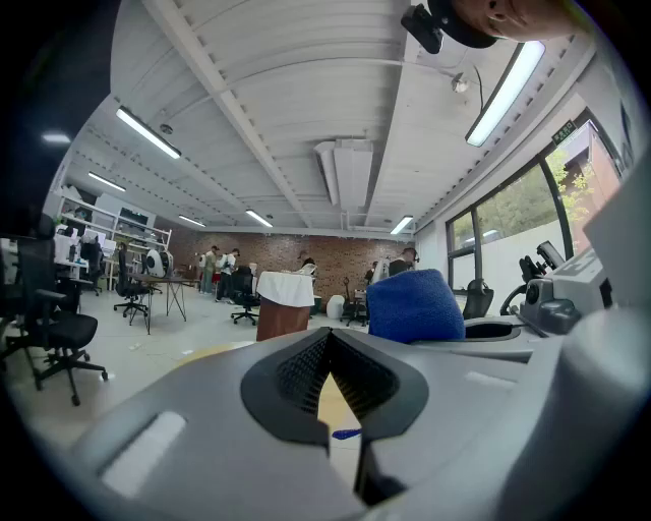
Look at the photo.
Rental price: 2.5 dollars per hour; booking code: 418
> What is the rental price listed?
2.5 dollars per hour
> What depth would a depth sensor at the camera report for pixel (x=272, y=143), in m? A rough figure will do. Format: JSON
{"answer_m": 1.8}
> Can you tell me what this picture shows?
A wide fisheye view from a gripper in a bright office or workshop with office chairs, tables, a brick back wall, several people in the distance and large windows on the right.
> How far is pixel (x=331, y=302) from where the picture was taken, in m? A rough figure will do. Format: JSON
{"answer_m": 3.8}
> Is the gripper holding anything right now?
It doesn't appear to be holding anything.
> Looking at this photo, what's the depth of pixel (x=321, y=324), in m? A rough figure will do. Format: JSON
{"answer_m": 3.2}
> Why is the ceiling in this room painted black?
The ceiling isn't black; it's white.
